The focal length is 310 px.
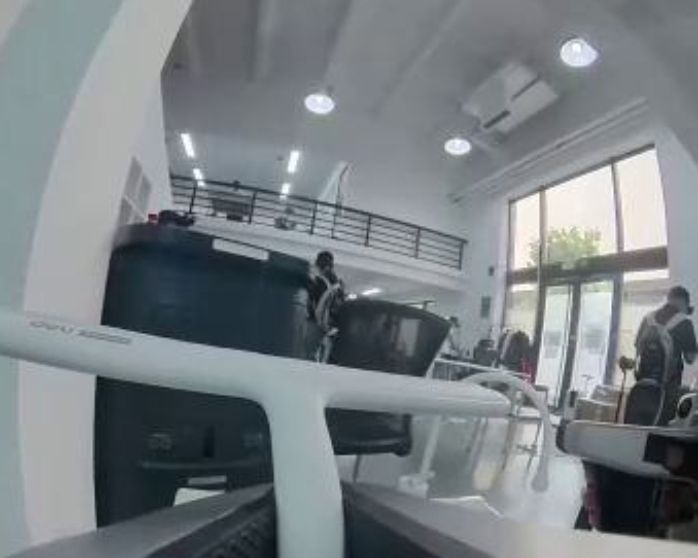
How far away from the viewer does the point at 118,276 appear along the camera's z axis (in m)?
0.556

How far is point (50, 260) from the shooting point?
31.0cm

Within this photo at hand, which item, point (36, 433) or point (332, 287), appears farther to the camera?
point (332, 287)

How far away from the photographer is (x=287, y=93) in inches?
222.41

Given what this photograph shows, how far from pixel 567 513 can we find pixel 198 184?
7.082 metres

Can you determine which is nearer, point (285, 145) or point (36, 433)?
point (36, 433)

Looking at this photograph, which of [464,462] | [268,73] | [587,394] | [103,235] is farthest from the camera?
[268,73]

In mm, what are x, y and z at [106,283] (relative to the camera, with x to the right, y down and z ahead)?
(-510, -6, 543)

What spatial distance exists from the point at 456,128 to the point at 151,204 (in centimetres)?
567.0

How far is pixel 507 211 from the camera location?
625.9cm

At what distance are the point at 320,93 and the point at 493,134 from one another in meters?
3.363

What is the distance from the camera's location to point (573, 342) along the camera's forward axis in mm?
4605

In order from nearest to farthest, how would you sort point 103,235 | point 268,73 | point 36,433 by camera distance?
point 36,433 → point 103,235 → point 268,73

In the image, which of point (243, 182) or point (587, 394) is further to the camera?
point (243, 182)

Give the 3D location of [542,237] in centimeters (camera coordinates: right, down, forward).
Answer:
(367.0, -85.3, 560.5)

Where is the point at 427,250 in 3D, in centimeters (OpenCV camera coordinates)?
(170.8, -64.4, 685.0)

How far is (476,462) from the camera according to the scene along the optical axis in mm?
2294

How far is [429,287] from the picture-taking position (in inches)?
266.54

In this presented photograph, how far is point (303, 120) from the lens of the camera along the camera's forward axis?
598.6 cm

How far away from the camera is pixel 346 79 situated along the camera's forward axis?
5413mm

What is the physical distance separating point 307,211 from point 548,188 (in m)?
4.772

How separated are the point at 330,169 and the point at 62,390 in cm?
676.3

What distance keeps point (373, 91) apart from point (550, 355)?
18.603 ft
